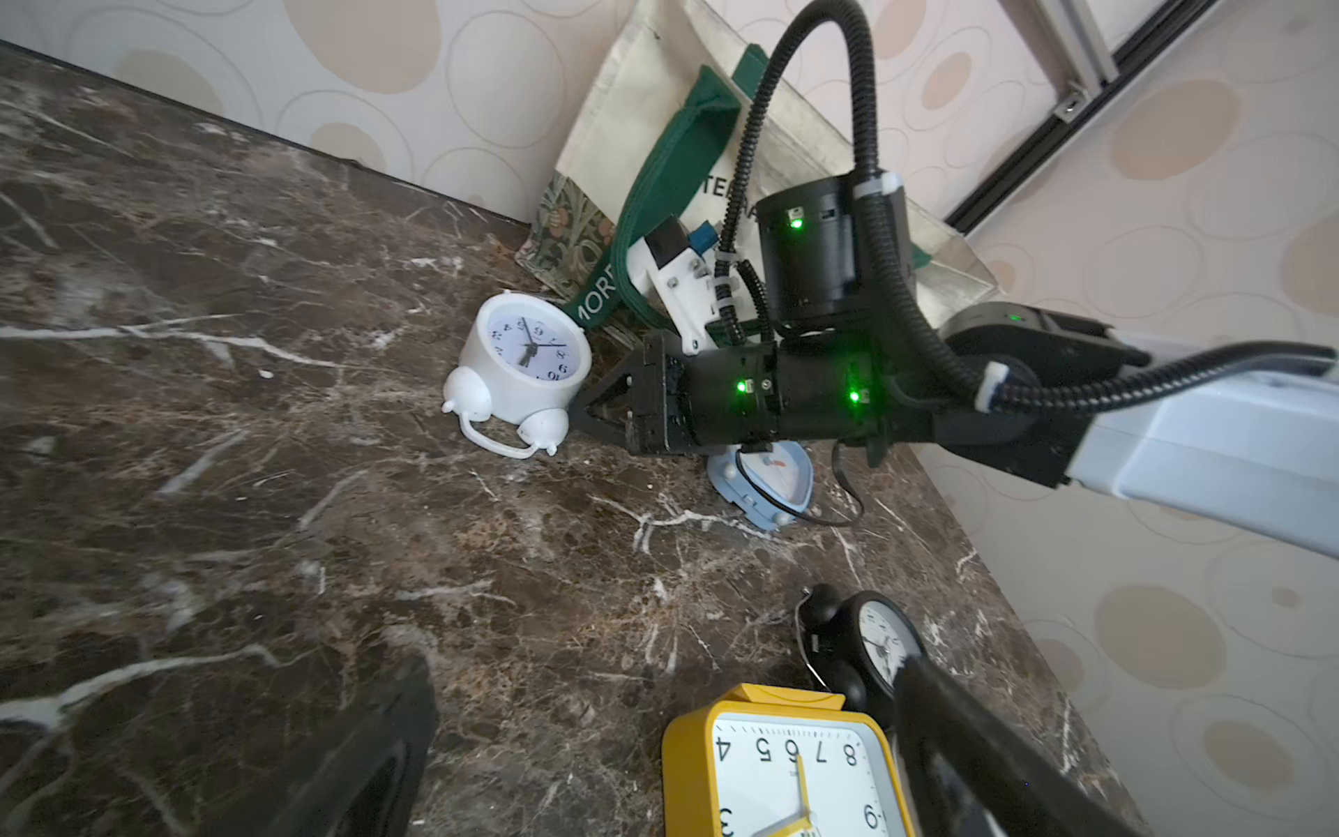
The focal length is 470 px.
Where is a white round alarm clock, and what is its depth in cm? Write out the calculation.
Pixel: (523, 370)
Opposite edges: (486, 448), (553, 306)
Size in pixels = sqrt((553 - 486)**2 + (448 - 306)**2) = 157 px
True size ~ 11.2 cm
Depth = focal length * true size / size in pixels = 470 * 11.2 / 157 = 33.5 cm
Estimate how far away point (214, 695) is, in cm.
18.2
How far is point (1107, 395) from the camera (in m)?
0.17
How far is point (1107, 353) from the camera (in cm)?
17.6
